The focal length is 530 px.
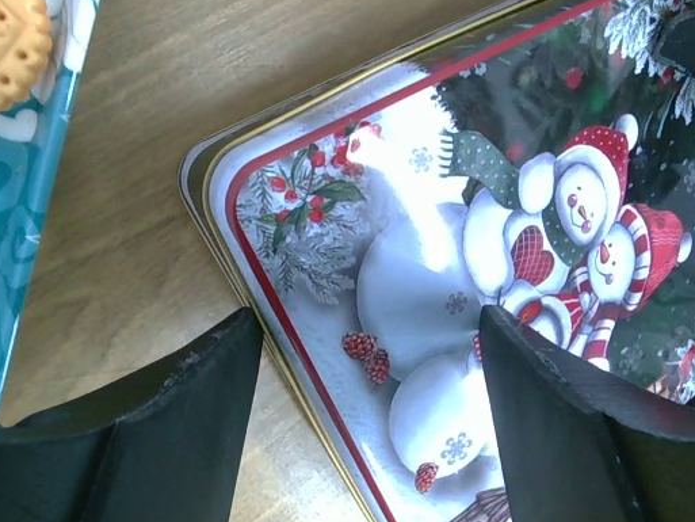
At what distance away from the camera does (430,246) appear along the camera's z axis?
132 mm

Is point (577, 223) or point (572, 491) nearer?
point (572, 491)

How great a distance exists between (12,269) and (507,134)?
0.133m

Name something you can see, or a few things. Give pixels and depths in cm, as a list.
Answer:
- tin lid (508, 239): 14.2 cm

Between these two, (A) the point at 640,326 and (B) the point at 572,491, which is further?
(A) the point at 640,326

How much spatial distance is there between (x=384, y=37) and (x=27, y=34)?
10.8cm

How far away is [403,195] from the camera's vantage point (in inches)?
4.95

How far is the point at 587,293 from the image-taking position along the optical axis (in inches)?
6.39

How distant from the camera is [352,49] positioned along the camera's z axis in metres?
0.181

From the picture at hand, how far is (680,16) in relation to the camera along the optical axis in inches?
5.89

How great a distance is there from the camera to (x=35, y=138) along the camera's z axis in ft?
0.464

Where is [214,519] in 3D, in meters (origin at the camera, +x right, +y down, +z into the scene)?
(-0.027, 0.053, 0.110)

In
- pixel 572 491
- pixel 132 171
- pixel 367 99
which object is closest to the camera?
pixel 572 491

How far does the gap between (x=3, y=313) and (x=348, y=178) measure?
0.099m

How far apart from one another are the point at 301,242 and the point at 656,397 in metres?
0.075

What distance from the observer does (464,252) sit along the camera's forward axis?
0.450 ft

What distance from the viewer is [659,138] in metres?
0.159

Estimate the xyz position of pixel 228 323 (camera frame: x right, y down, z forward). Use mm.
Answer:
(-29, 15, 133)
